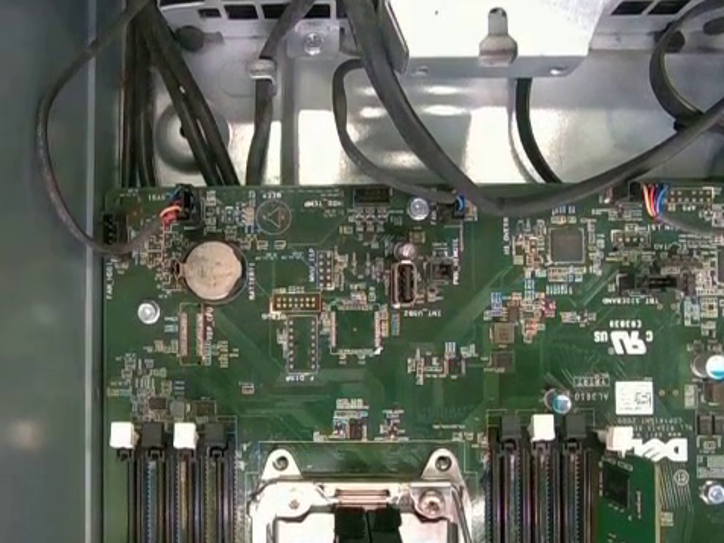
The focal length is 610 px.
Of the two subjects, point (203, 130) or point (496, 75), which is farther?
point (203, 130)

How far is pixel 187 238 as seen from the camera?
210 millimetres

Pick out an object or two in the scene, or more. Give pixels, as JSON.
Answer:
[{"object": "cpu cover", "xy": [362, 499]}]

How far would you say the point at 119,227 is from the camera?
0.676ft

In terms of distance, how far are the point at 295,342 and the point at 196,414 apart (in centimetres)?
4.2

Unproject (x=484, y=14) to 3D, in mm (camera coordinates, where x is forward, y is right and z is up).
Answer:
(134, 26, 56)

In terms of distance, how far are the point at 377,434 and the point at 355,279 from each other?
0.054m

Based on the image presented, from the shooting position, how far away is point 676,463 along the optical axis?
0.684 ft

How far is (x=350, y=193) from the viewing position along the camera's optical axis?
0.213m

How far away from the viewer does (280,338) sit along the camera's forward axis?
0.208 meters

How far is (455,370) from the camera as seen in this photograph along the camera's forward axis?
8.23 inches

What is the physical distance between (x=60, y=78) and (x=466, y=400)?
0.165 meters

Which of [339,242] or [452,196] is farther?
[339,242]

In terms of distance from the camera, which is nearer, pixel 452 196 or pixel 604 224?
pixel 452 196

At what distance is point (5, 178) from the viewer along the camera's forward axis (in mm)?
151

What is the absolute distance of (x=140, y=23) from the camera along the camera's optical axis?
0.219 m

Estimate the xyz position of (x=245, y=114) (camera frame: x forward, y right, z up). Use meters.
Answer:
(0.232, -0.045, 0.060)

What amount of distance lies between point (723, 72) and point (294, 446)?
212 mm
